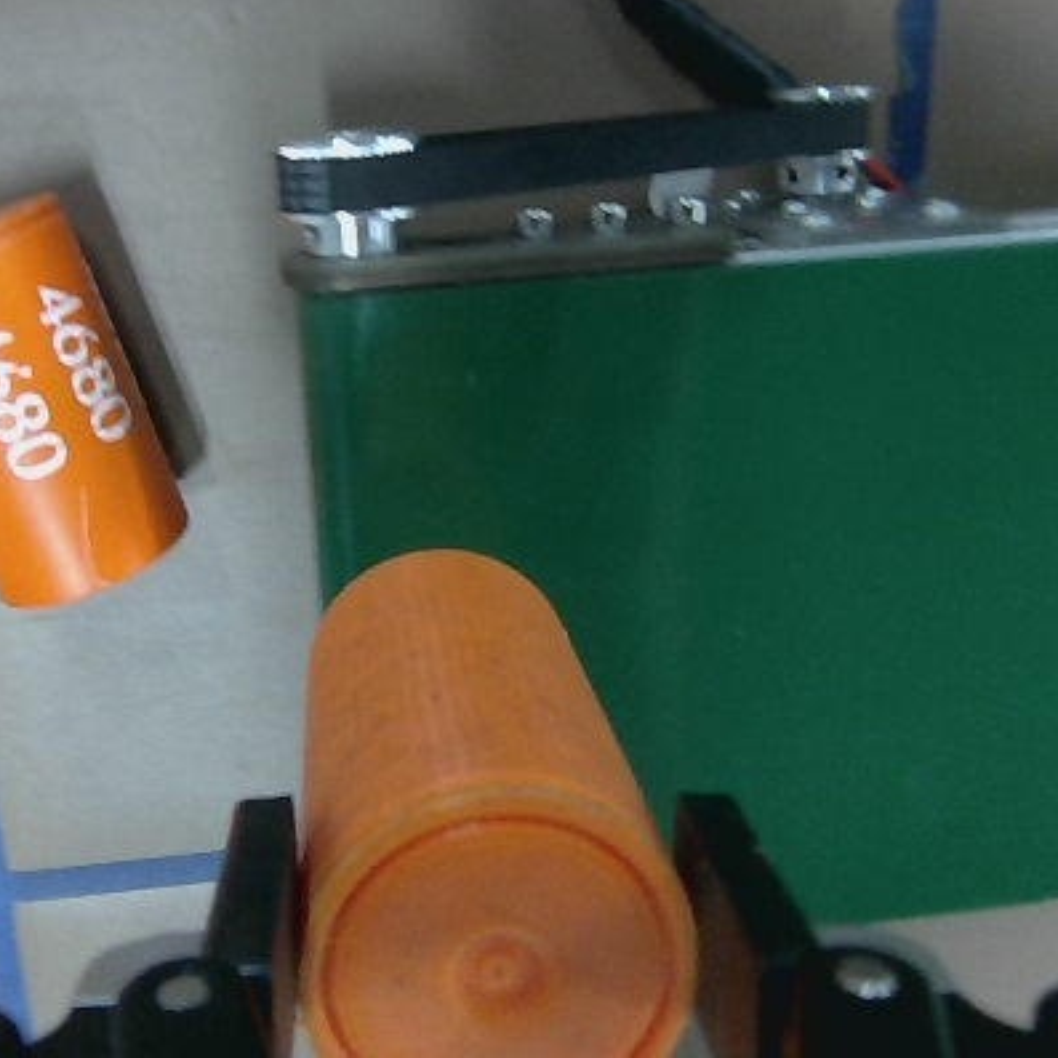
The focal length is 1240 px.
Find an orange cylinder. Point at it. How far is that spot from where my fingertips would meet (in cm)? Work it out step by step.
Where the fingertips would meet: pixel (481, 866), depth ≈ 16.0 cm
Orange cylinder: pixel (499, 912), depth ≈ 13.4 cm
Ahead = object depth − fingertip depth = 13.4 − 16.0 = -2.6 cm
Right of the fingertips ≈ 0.0 cm
Down from the fingertips ≈ -0.4 cm
Distance = √(ahead² + right² + down²) = √((-2.6)² + 0.0² + (-0.4)²) = 2.6 cm
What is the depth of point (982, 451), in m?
0.25
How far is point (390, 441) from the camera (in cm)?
23.2
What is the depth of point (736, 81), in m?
0.28
